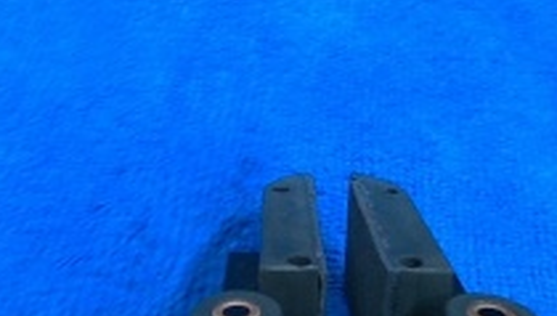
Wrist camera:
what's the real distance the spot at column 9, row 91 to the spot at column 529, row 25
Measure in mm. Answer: About 147 mm apart.
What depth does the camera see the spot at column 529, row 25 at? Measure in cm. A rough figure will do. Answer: 18 cm or so.
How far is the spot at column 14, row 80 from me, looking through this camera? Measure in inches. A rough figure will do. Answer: 5 in or so.
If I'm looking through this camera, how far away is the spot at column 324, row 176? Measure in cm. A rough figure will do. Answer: It's 12 cm away.
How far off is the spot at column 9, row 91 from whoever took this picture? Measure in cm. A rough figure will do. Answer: I'd estimate 13 cm.
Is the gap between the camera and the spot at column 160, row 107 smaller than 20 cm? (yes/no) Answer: Yes
